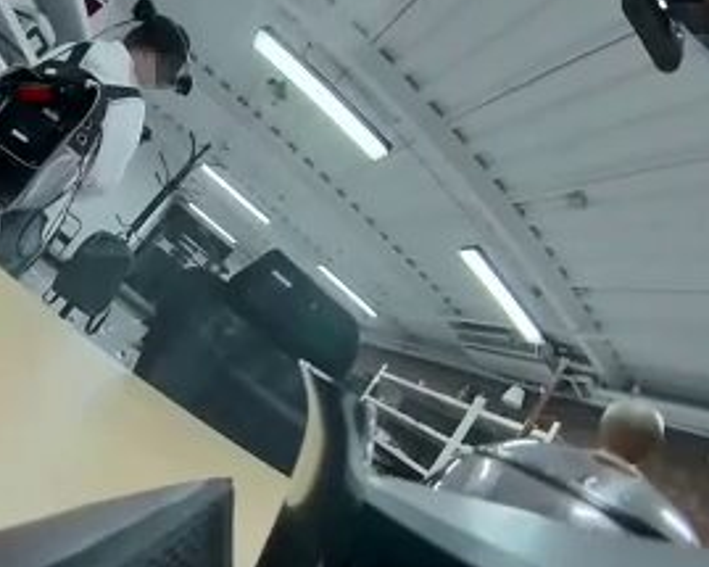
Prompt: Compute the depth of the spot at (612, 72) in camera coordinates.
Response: 123 cm

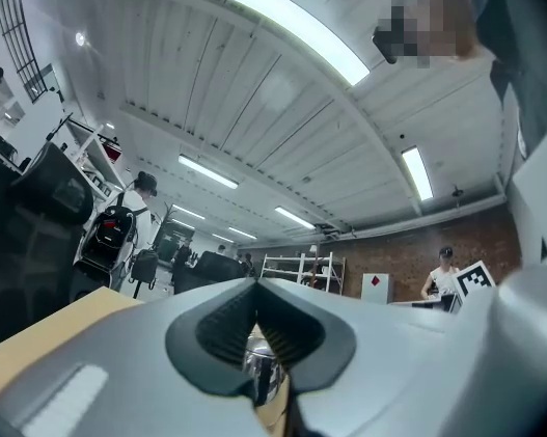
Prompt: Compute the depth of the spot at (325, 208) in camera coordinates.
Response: 267 cm

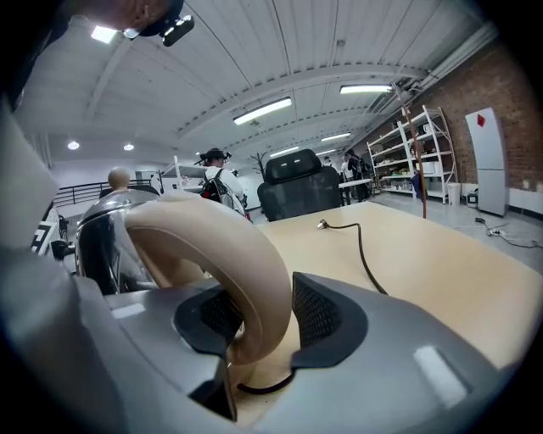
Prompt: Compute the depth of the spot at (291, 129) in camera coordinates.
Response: 261 cm

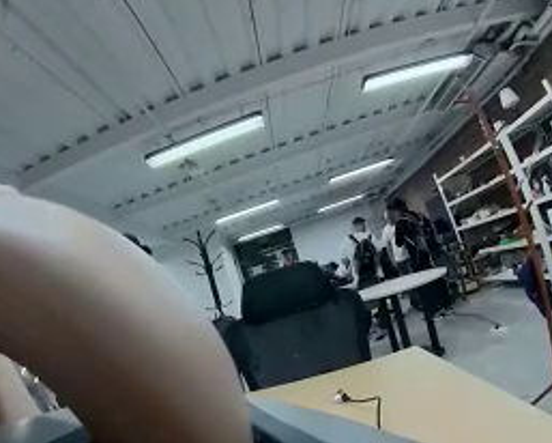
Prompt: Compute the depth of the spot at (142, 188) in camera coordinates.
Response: 312 cm

